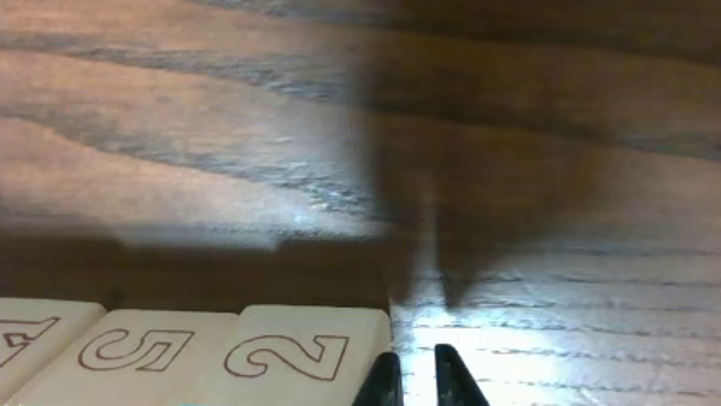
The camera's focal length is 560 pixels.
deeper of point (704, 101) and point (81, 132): point (81, 132)
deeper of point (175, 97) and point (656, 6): point (175, 97)
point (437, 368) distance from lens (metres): 0.086
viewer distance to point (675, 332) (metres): 0.100
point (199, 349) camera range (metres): 0.104
